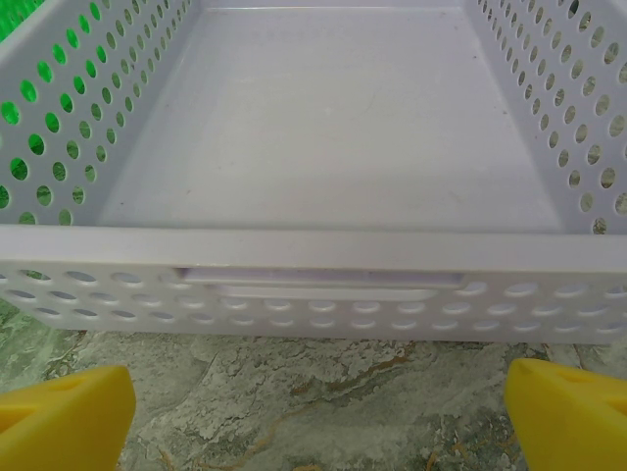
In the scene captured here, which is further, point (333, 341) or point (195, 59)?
point (195, 59)

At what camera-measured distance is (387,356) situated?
0.155 m

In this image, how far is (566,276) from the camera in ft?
0.292

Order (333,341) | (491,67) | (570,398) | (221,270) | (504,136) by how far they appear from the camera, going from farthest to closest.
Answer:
(491,67) > (504,136) > (333,341) > (221,270) > (570,398)

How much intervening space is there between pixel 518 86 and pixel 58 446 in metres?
0.277

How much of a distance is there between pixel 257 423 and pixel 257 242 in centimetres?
8.6

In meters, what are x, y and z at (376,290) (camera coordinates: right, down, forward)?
(0.018, 0.016, 0.115)

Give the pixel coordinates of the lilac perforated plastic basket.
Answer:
(313, 249)

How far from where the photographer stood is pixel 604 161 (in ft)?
0.536

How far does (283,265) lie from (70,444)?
0.054 m

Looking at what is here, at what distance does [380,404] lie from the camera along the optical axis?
0.473 feet

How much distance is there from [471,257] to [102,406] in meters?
0.088

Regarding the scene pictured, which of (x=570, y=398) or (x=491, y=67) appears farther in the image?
(x=491, y=67)

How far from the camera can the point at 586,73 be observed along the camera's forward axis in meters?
0.178

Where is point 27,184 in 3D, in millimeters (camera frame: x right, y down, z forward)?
(-115, -20, 151)

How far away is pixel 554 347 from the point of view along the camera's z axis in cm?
15.6

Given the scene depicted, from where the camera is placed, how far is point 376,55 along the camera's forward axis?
11.57 inches

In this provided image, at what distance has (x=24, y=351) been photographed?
15.9cm
